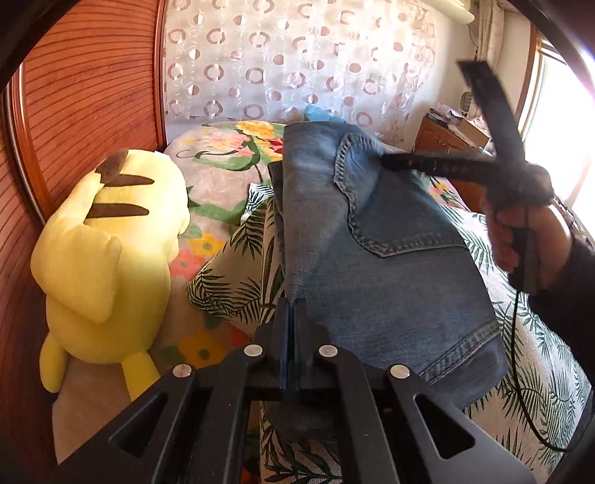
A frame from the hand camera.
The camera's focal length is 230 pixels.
Question: Which sits further from the lens, point (244, 101) or point (290, 422)?
A) point (244, 101)
B) point (290, 422)
Answer: A

Question: i need the depth for point (464, 269)
A) 6cm
B) 12cm
Answer: B

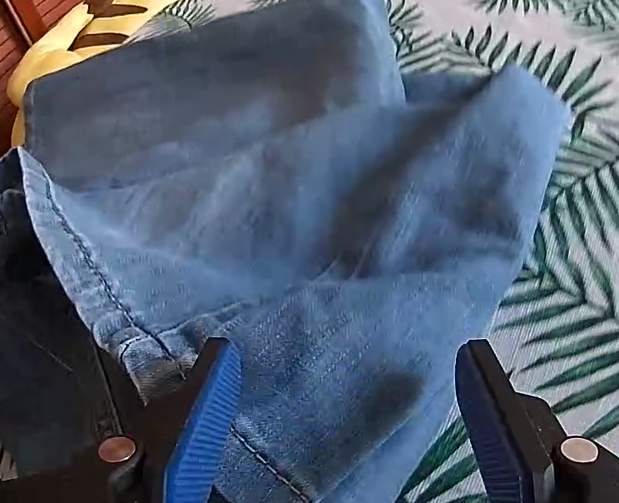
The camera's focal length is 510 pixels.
Question: Which sits further from the lens, point (616, 351) or point (602, 32)?
A) point (616, 351)
B) point (602, 32)
Answer: B

Question: i need the depth for point (27, 27)
A) 20cm
B) 39cm
C) 142cm
D) 74cm
Answer: D

